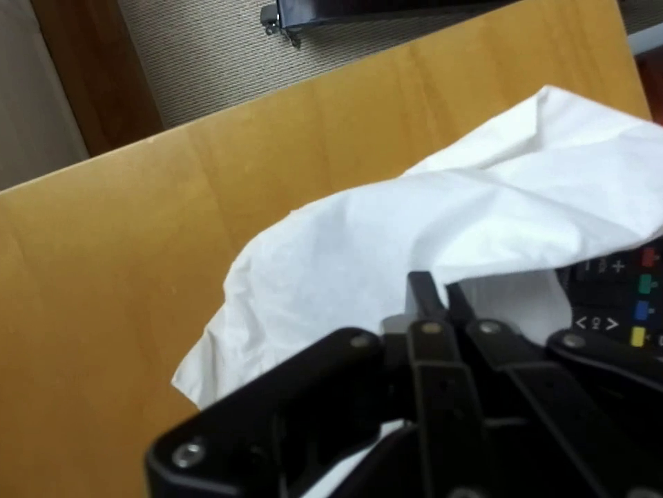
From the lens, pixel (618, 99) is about 0.22 m away.
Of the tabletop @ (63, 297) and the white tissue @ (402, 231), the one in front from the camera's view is the white tissue.
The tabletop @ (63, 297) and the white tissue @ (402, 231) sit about 0.14 m from each other.
